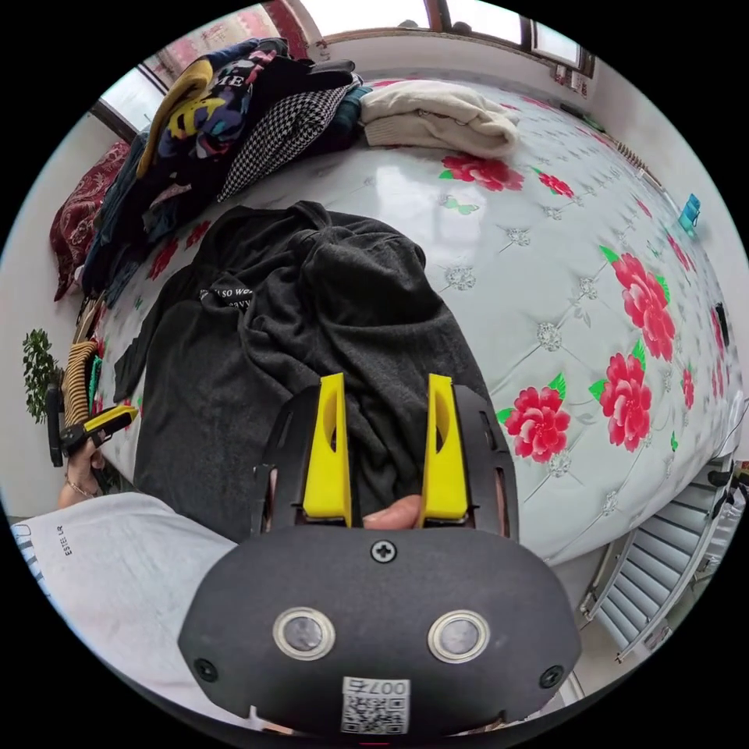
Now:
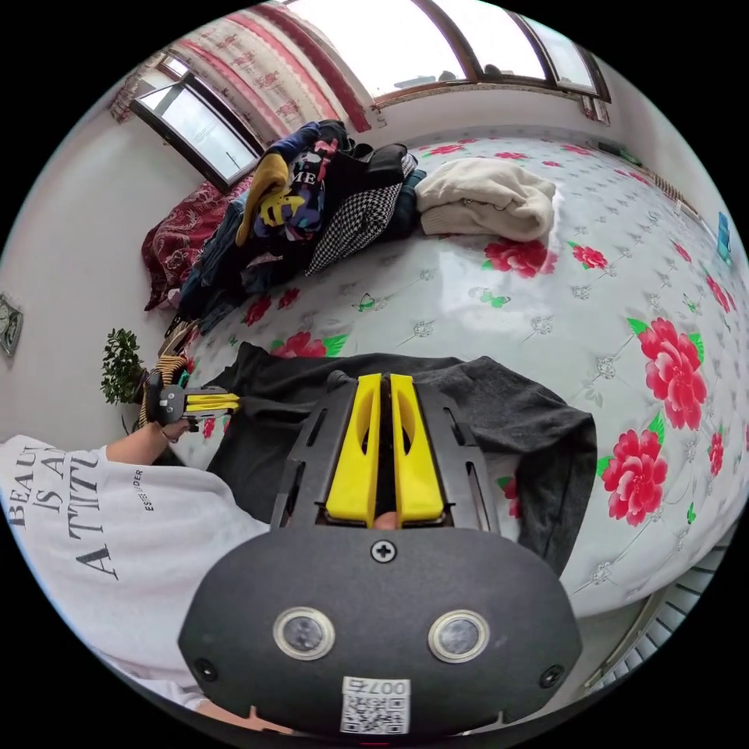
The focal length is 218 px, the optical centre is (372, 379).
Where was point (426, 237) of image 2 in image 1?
[370, 148]
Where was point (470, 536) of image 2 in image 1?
on the gripper
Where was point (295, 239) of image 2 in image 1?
[207, 154]
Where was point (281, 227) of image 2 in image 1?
[191, 141]
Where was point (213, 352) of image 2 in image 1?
[120, 323]
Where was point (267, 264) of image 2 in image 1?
[173, 199]
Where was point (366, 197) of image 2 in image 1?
[302, 97]
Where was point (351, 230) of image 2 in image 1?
[279, 135]
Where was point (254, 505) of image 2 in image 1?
[193, 503]
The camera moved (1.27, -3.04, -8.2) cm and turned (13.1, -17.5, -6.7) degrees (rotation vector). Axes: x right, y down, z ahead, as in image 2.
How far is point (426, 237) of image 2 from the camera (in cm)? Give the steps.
In image 1: (370, 148)
Lens distortion: too large to triangulate
Depth ≈ 41.1 cm
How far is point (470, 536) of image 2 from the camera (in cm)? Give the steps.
In image 1: it moves with the camera, so can't triangulate
Depth ≈ 4.5 cm
